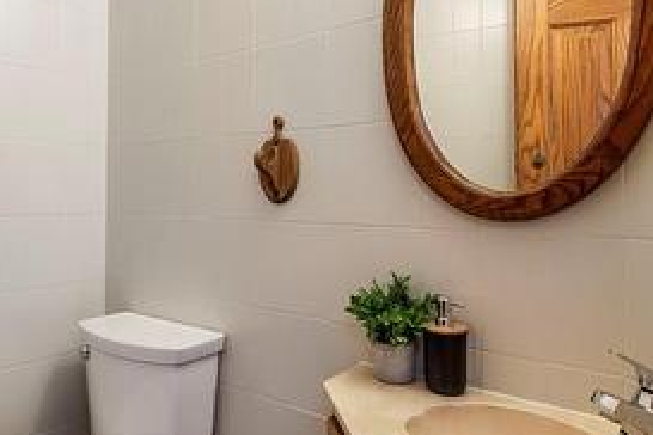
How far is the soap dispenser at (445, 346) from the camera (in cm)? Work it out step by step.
Edges: (446, 297), (443, 396)
Physical size ≈ 17.7 cm
Apparent size = √((446 - 443)² + (396 - 297)²) = 99 px
Focal length ≈ 560 px
Depth = focal length · physical size / apparent size = 560 · 17.7 / 99 = 100.1 cm
